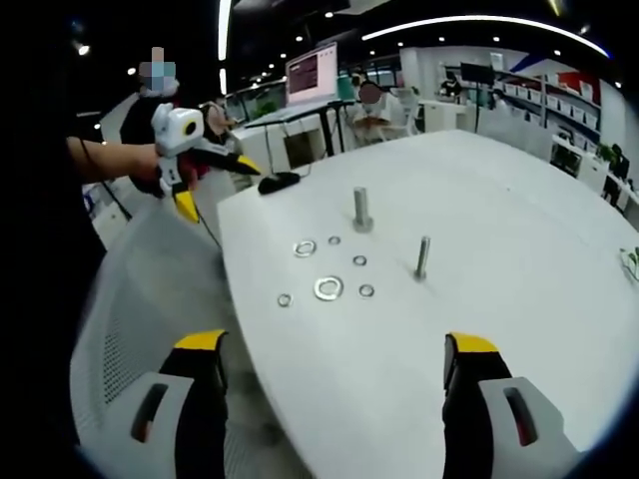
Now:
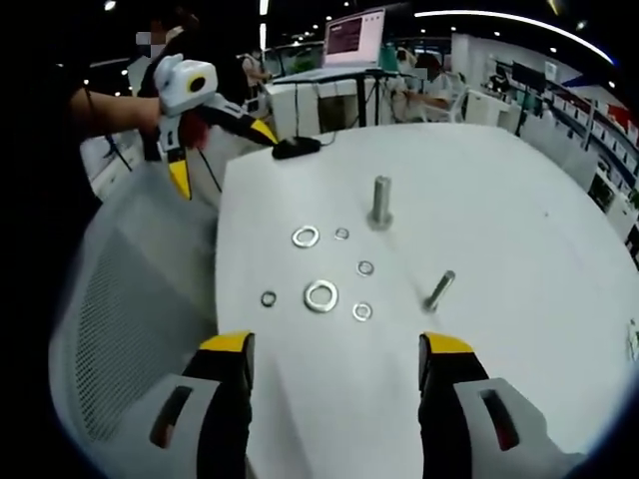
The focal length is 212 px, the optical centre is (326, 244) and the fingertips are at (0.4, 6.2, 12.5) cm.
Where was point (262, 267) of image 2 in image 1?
[272, 279]
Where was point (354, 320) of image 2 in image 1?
[360, 299]
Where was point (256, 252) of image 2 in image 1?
[264, 268]
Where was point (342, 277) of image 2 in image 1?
[343, 271]
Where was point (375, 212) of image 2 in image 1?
[359, 217]
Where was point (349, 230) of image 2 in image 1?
[340, 236]
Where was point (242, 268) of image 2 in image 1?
[254, 283]
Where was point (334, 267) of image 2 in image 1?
[334, 266]
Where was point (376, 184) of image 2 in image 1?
[356, 193]
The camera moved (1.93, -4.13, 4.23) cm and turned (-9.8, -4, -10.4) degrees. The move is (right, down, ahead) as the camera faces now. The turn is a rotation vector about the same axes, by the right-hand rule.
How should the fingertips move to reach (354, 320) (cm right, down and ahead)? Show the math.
Same point in image 1: (360, 299)
Lens distortion: small
With the camera's turn undone = (360, 299) rotated by (9.8, 4, 10.4) degrees = (367, 269)
Shift in y = 269 - 320 = -51 px
Pixels from centre = 269 - 244 = 25 px
Depth = (focal length · move down - pixels from centre · move ahead) / shift = (212 · (-4.13) - 25 · 4.23) / (-51) = (-875.56 - 105.75) / (-51) = -981.31 / (-51) = 19.2 cm
Right of the camera ≈ 2.6 cm
Down from the camera ≈ 7.3 cm
Offset = (right, down, depth) - fingertips = (2.6, 7.3, 19.2) - (0.4, 6.2, 12.5) = (2.2, 1.1, 6.7) cm
Is that point where the fingertips would close? no
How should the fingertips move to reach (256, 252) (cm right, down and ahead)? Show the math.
Same point in image 1: (264, 268)
Lens distortion: small
With the camera's turn undone = (264, 268) rotated by (9.8, 4, 10.4) degrees = (280, 222)
Shift in y = 222 - 252 = -30 px
Pixels from centre = 222 - 244 = -22 px
Depth = (focal length · move down - pixels from centre · move ahead) / shift = (212 · (-4.13) - (-22) · 4.23) / (-30) = (-875.56 - (-93.06)) / (-30) = -782.5 / (-30) = 26.1 cm
Right of the camera ≈ -9.0 cm
Down from the camera ≈ 1.1 cm
Offset = (right, down, depth) - fingertips = (-9.0, 1.1, 26.1) - (0.4, 6.2, 12.5) = (-9.4, -5.1, 13.6) cm
Is that point where the fingertips would close? no
